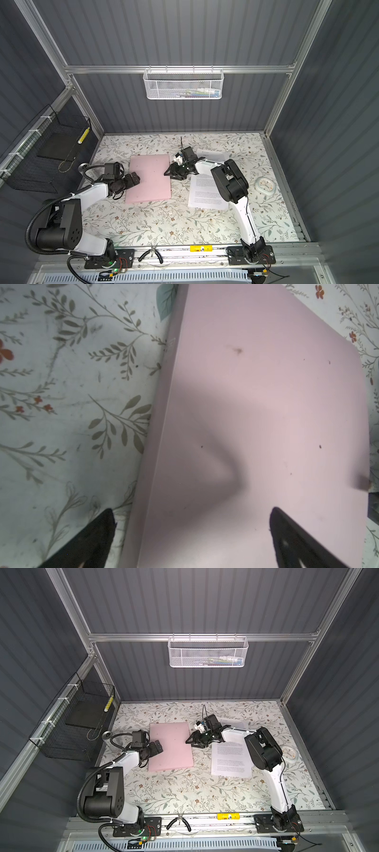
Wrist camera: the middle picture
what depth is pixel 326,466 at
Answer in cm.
14.0 centimetres
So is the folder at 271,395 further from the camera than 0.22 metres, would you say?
No
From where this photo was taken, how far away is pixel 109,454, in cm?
10.9 centimetres
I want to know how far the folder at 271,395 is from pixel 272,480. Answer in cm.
6.1 centimetres
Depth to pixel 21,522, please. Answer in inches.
3.7 inches
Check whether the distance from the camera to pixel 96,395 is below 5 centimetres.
No
